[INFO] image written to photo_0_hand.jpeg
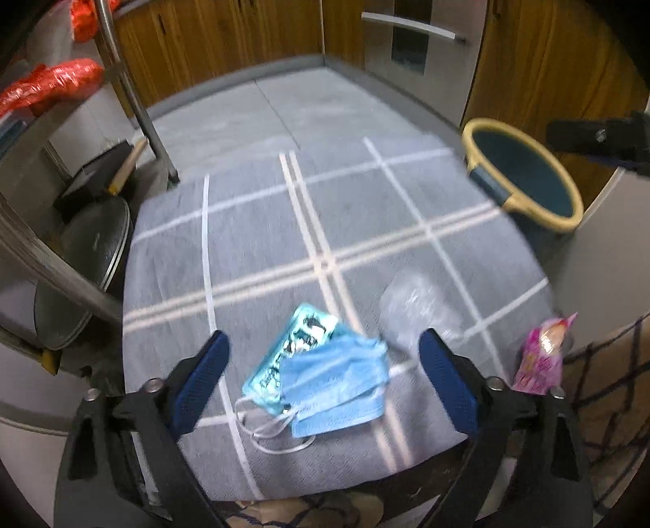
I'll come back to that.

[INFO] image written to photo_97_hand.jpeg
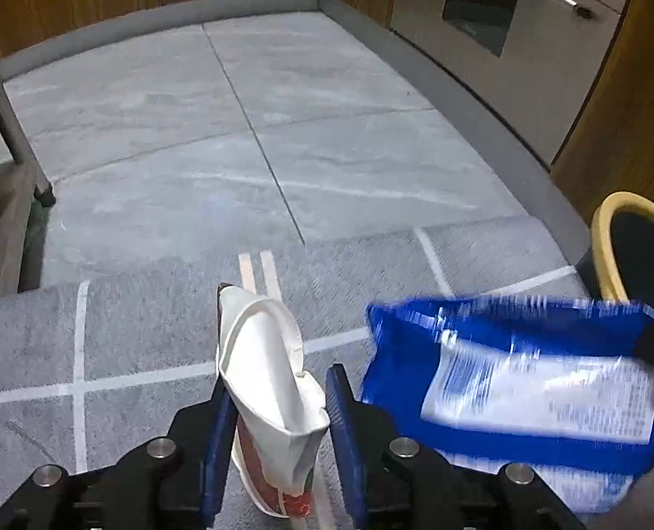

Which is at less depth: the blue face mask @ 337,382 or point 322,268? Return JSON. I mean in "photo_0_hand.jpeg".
{"estimate": "blue face mask @ 337,382"}
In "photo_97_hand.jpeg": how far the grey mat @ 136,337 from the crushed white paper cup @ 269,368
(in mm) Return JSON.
{"estimate_mm": 147}
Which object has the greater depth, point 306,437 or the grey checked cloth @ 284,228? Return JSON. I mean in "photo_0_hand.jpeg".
{"estimate": "grey checked cloth @ 284,228"}
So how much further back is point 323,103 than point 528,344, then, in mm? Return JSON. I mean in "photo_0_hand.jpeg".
{"estimate_mm": 723}
